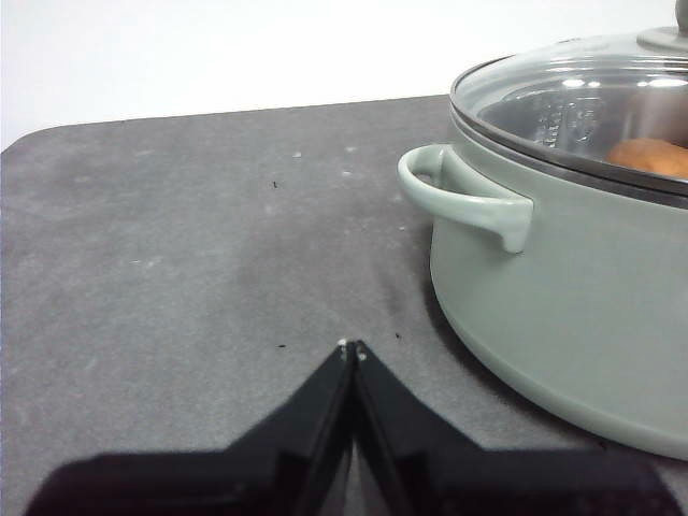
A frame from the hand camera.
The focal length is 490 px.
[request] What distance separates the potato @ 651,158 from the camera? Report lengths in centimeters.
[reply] Roughly 26.2cm from the viewpoint.
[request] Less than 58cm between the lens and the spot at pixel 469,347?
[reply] Yes.
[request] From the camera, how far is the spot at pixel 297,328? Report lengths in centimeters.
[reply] 32.1cm or so.
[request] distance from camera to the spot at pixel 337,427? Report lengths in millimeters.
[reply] It's about 98mm away.
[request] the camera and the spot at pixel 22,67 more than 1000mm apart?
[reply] No.
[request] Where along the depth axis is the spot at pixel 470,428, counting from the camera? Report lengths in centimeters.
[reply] Maybe 25.2cm.
